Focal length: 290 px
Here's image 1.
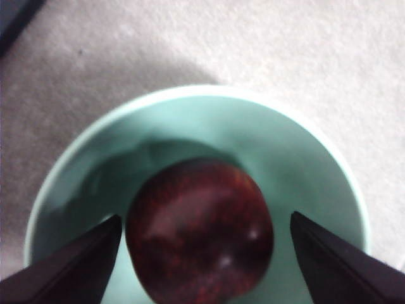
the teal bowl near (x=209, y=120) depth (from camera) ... 4.9 in
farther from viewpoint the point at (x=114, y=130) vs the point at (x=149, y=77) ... the point at (x=149, y=77)
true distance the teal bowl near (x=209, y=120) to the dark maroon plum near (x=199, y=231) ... 1.9 in
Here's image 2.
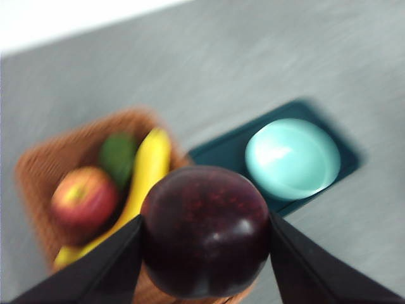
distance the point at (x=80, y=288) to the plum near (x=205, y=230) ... 1.6 in
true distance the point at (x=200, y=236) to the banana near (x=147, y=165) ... 11.3 in
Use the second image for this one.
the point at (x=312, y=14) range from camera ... 27.3 in
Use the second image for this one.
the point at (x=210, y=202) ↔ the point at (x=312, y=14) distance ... 28.8 in
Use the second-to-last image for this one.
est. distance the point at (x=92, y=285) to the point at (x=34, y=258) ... 0.8 in
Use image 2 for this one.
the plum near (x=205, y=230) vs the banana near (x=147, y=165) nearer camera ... the plum
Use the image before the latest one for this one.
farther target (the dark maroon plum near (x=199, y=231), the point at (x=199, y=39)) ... the point at (x=199, y=39)
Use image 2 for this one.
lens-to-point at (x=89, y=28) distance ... 23.7 in
